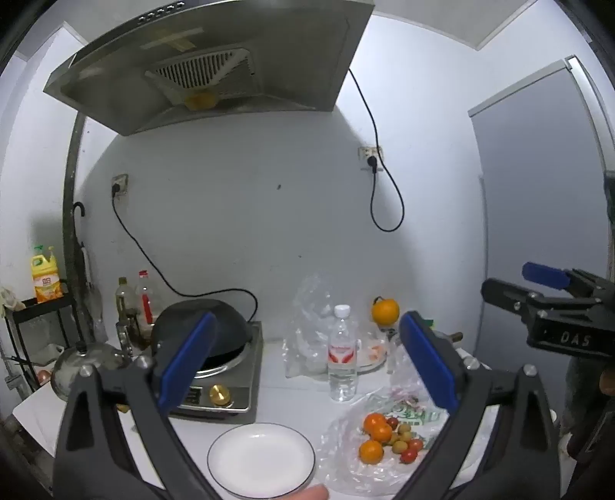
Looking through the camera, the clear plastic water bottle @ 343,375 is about 44.6 centimeters away.
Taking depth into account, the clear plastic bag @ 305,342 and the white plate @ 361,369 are 16.6 centimeters apart.
